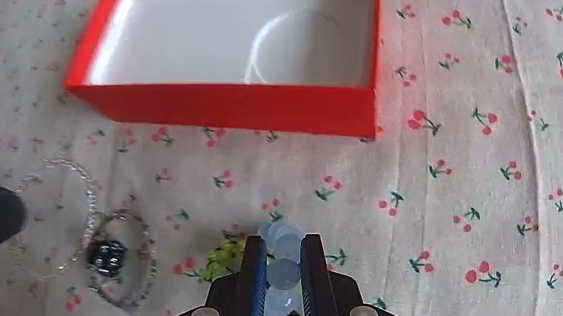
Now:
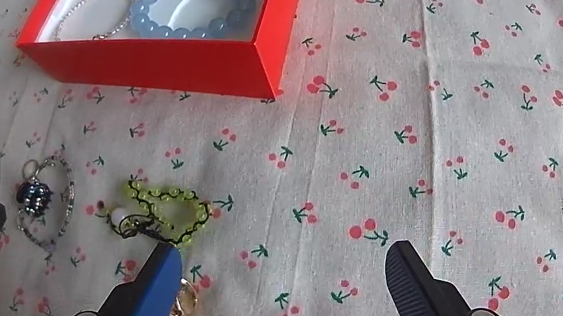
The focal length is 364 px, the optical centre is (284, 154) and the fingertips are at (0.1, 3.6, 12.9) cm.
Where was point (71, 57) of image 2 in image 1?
[136, 98]
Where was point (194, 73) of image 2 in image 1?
[289, 115]
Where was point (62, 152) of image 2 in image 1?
[132, 204]
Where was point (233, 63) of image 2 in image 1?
[342, 106]
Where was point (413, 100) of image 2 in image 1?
[513, 132]
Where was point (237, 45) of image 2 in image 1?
[353, 90]
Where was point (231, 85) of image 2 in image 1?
[328, 125]
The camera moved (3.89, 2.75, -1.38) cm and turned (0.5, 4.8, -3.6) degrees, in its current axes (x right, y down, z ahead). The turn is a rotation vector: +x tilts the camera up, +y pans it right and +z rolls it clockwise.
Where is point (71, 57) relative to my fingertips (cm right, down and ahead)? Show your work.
Match in image 1: (136, 98)
Lens distortion: too large to triangulate
Depth ≈ 19.7 cm
Right of the camera ≈ -13.6 cm
Down from the camera ≈ -6.1 cm
From the fingertips = (right, down, depth) - fingertips = (-13.6, -6.1, 19.7) - (0.1, 3.6, 12.9) = (-13.7, -9.7, 6.8) cm
Between the fingers? no
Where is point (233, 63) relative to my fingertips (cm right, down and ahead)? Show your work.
Match in image 1: (342, 106)
Lens distortion: small
Without the rotation = (342, 106) rotated by (-0.5, -4.8, 3.6) degrees = (314, 112)
Parallax in x = 314 - 233 = 81 px
Pixels from centre = 314 - 284 = 30 px
Depth = (focal length * move right - pixels from centre * move ahead) / parallax = (364 * 3.89 - 30 * (-1.38)) / 81 = (1415.96 - (-41.4)) / 81 = 1457.36 / 81 = 18.0 cm
Right of the camera = (x - centre x) * depth / focal length = (233 - 284) * 18.0 / 364 = -2.5 cm
Down from the camera = (y - centre y) * depth / focal length = (63 - 154) * 18.0 / 364 = -4.5 cm
From the fingertips = (right, down, depth) - fingertips = (-2.5, -4.5, 18.0) - (0.1, 3.6, 12.9) = (-2.6, -8.1, 5.1) cm
Between the fingers? no
